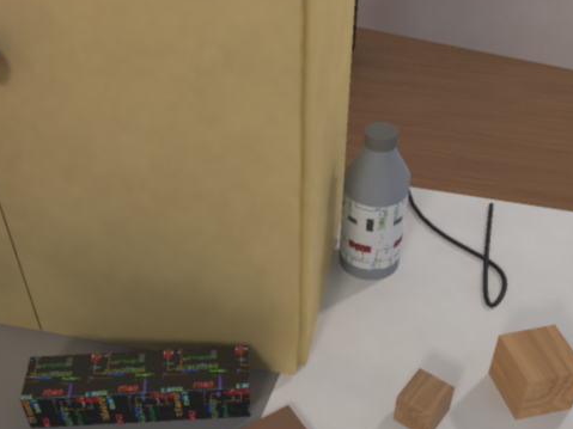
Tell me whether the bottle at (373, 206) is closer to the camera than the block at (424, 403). No
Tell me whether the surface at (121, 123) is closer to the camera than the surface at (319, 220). Yes
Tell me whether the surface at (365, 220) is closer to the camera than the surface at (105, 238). No
